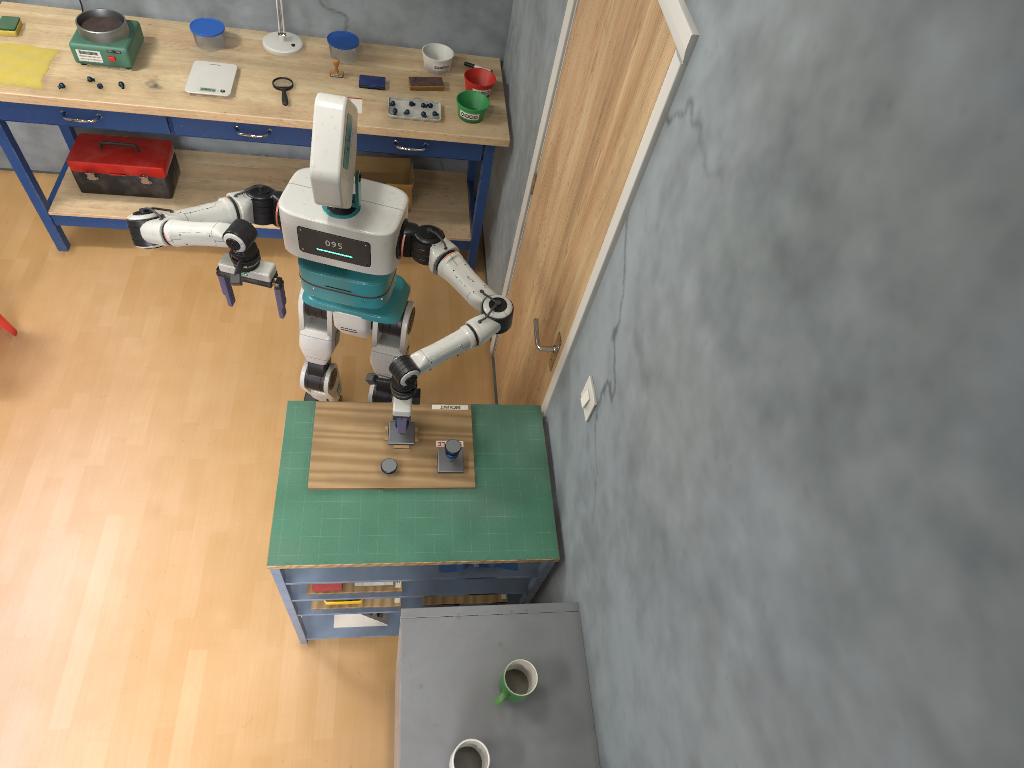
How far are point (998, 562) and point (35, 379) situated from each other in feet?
10.749

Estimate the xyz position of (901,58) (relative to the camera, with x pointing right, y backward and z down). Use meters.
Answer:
(0.385, -0.651, -0.322)

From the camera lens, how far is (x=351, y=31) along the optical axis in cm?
295.9

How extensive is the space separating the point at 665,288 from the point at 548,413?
3.027 feet

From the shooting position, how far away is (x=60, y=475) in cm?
255.7

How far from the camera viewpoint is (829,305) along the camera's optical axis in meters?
0.750

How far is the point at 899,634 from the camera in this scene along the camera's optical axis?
0.636 metres

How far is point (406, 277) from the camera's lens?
3419mm

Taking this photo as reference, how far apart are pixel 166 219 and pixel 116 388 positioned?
1.513 m

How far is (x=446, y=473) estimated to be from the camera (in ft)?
6.157

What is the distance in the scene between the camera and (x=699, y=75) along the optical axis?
1.088m

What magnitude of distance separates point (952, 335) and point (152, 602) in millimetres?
2577

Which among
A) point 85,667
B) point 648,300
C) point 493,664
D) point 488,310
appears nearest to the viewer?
point 648,300

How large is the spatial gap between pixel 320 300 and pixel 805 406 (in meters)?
1.702

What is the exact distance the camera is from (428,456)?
1901 millimetres

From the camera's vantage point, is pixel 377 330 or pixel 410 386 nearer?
pixel 410 386

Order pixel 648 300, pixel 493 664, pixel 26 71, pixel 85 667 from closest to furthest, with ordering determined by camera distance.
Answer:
1. pixel 648 300
2. pixel 493 664
3. pixel 85 667
4. pixel 26 71

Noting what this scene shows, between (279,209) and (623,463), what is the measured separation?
3.712 feet

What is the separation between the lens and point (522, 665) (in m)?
1.535

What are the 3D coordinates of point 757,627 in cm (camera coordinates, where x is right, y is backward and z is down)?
(32.8, -87.9, 32.5)

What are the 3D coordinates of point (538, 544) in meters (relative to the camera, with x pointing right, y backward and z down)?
(0.073, -1.818, 0.443)

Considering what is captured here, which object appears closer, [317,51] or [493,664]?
[493,664]

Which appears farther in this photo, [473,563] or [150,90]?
[150,90]
